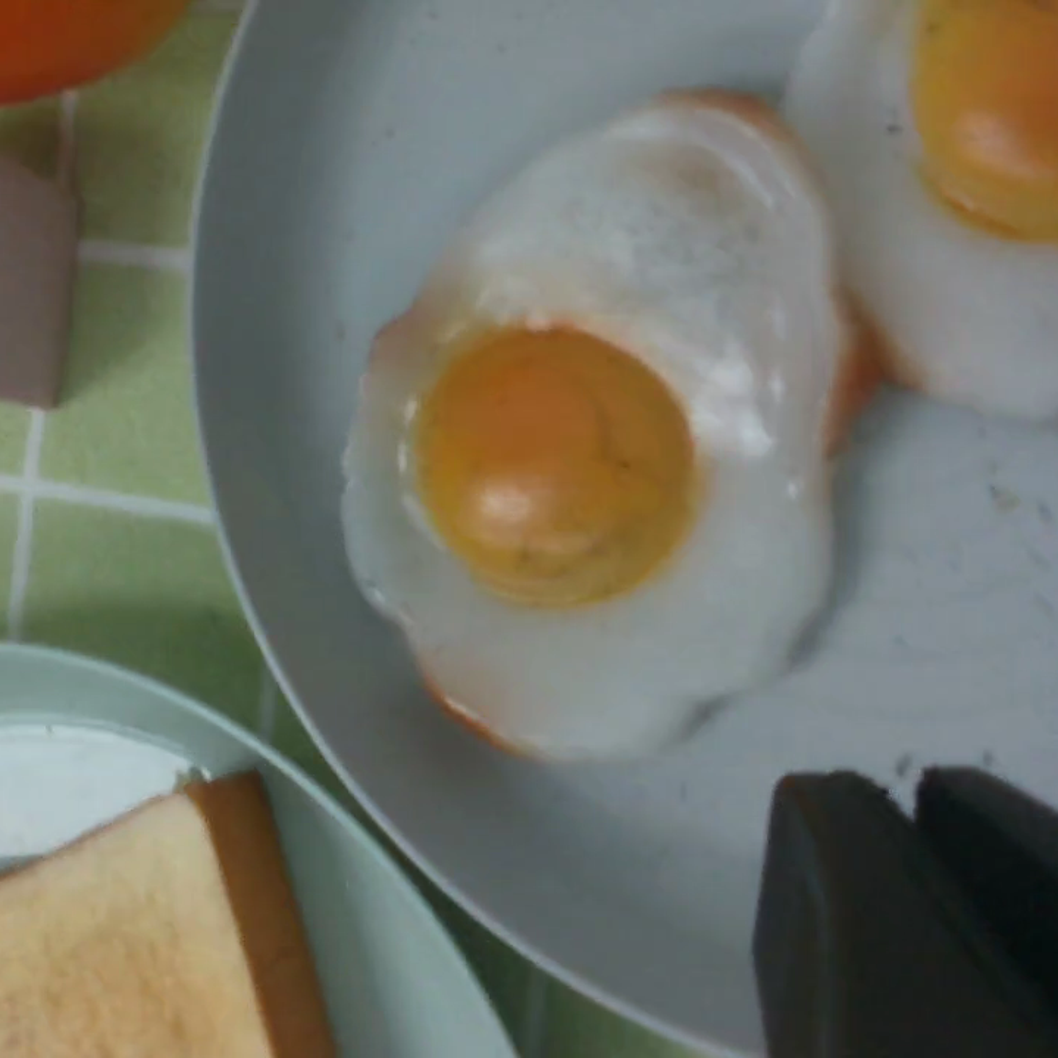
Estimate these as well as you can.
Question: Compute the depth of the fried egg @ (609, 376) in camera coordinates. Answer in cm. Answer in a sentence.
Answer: In camera coordinates, the fried egg @ (609, 376) has a depth of 17.9 cm.

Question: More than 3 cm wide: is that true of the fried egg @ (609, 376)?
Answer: Yes.

